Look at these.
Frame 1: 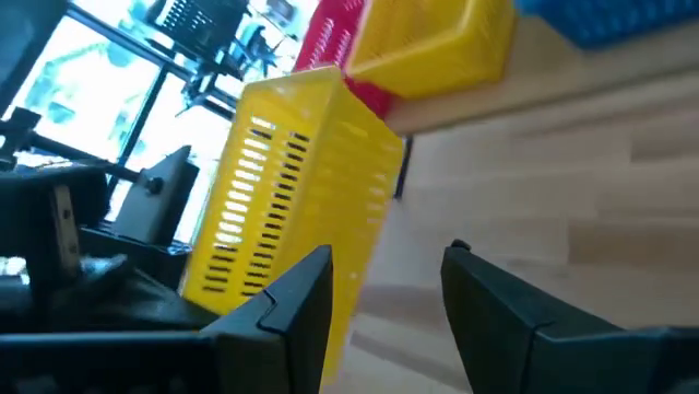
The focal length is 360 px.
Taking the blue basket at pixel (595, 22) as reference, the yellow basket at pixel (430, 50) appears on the left side in the photo.
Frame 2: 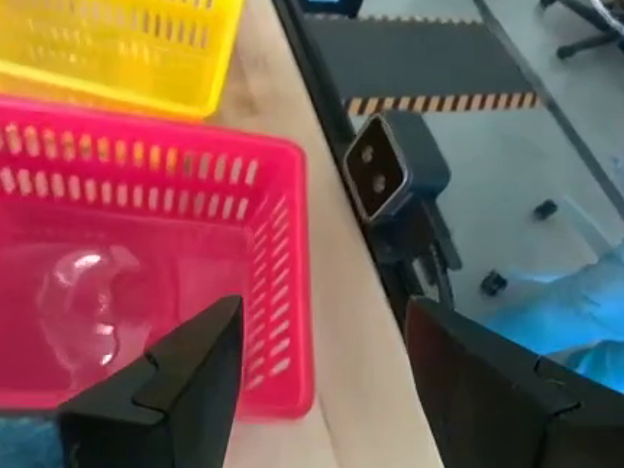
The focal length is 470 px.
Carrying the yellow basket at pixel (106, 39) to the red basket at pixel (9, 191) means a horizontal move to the left in the frame.
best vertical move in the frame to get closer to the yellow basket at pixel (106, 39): up
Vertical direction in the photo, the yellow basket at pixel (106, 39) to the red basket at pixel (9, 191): down.
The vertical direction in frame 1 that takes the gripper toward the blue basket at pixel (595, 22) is up.
